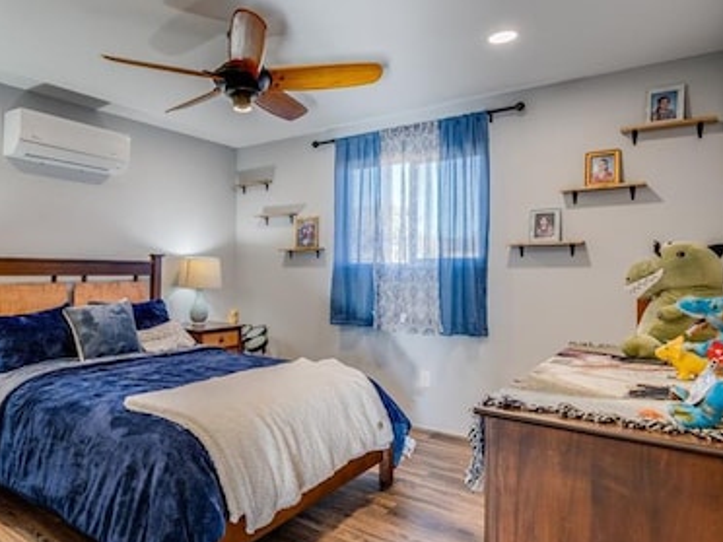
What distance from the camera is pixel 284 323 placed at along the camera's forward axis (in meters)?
4.82

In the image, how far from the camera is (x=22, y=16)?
231 cm

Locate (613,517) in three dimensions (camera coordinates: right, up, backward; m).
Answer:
(0.56, -0.57, -1.28)

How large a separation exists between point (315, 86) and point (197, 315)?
2.51 meters

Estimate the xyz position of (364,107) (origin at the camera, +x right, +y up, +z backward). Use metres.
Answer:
(-0.02, 1.29, -4.03)

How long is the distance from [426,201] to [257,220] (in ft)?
5.90

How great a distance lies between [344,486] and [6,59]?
3.32 m

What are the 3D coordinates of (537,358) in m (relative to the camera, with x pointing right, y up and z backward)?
(1.16, -0.60, -3.74)

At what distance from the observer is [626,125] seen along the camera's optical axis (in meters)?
3.49

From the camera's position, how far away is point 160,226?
171 inches

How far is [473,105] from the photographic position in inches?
156

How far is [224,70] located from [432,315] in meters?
2.48

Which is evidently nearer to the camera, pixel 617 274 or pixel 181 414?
pixel 181 414

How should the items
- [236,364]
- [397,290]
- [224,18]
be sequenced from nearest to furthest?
[224,18] → [236,364] → [397,290]

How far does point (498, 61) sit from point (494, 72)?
19 centimetres

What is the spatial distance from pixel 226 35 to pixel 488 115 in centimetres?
206

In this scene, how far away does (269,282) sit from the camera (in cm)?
492

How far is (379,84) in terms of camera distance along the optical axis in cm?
354

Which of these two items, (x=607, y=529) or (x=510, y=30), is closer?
(x=607, y=529)

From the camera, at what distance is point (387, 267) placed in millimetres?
4242

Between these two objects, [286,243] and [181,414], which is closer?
[181,414]

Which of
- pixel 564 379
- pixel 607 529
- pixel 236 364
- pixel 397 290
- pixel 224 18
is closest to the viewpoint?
pixel 607 529

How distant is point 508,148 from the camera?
3842 millimetres
